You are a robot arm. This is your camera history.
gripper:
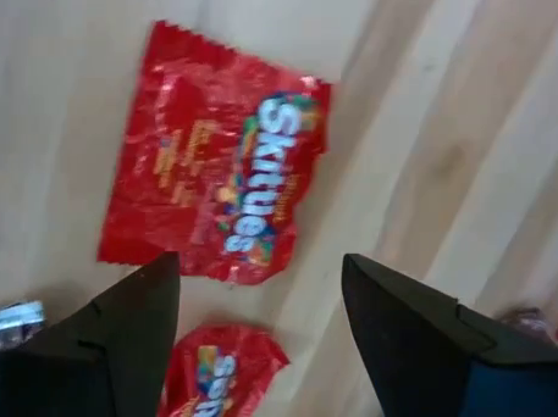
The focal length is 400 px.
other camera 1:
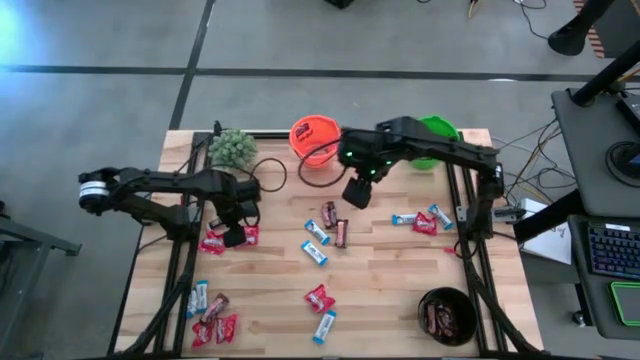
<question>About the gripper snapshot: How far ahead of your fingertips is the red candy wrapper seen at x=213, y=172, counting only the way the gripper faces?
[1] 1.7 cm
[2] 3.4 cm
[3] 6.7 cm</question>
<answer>2</answer>
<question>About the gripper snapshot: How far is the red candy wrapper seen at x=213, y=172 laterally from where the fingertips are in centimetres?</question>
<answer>left by 1.5 cm</answer>
